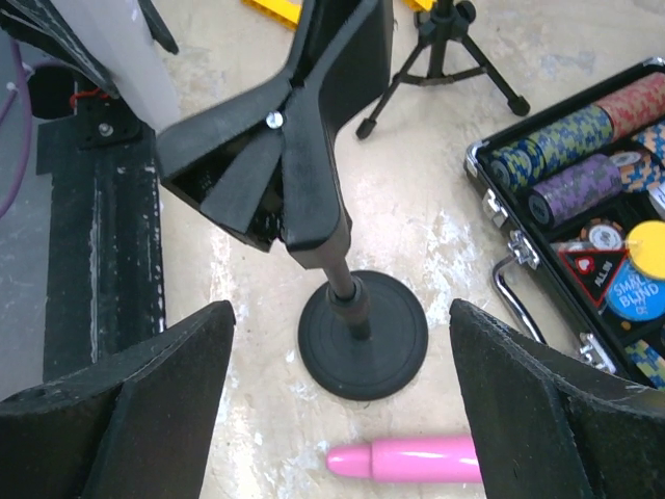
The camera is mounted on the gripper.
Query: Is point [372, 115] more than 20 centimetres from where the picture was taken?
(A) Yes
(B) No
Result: (A) Yes
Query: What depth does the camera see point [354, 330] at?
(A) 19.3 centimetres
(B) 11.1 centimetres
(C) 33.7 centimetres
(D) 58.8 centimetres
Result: (C) 33.7 centimetres
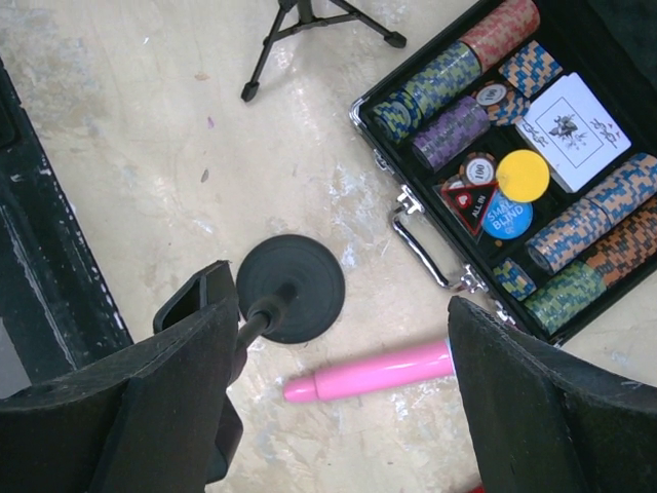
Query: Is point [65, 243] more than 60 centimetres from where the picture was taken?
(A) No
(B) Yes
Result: (A) No
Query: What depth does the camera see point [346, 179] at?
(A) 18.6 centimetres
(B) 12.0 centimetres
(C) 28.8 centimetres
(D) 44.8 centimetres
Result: (D) 44.8 centimetres
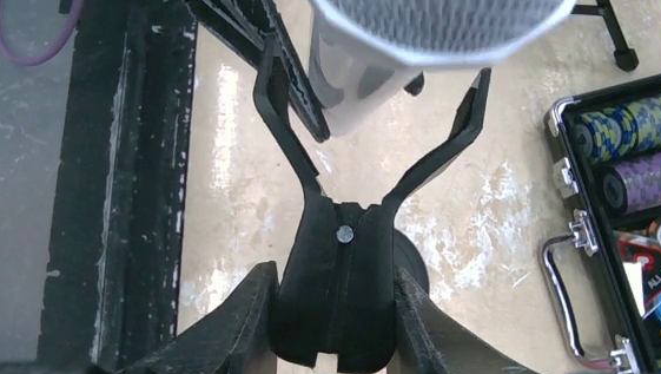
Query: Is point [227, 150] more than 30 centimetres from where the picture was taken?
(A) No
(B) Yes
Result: (B) Yes
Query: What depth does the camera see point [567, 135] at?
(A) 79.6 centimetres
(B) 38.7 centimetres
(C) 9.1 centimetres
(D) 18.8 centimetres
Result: (B) 38.7 centimetres
